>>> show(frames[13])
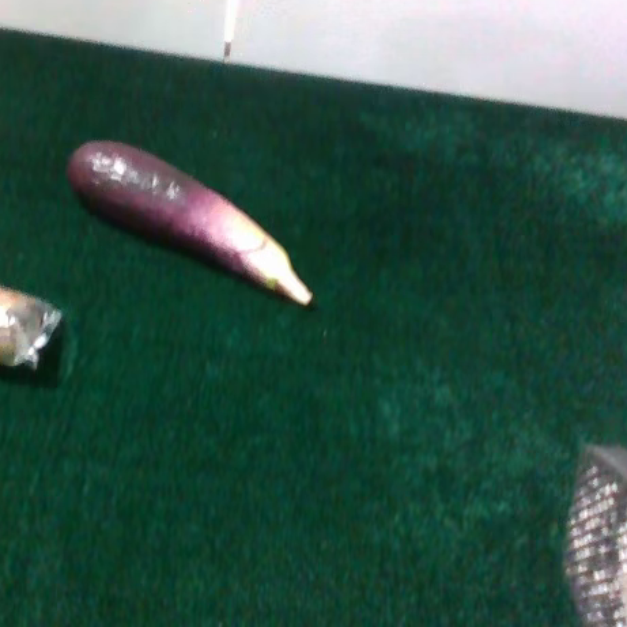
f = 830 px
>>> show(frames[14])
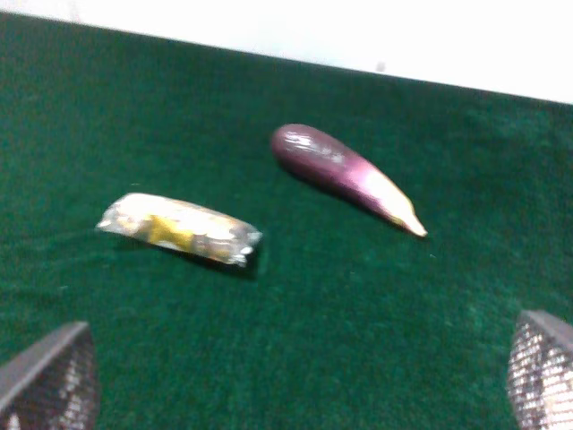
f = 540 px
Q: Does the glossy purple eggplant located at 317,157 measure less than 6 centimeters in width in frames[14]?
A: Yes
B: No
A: A
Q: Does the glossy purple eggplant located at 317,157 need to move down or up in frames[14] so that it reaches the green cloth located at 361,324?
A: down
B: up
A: A
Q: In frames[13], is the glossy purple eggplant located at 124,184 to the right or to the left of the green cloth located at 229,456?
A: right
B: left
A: B
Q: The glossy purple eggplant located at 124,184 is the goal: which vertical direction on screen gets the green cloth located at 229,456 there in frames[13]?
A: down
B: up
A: B
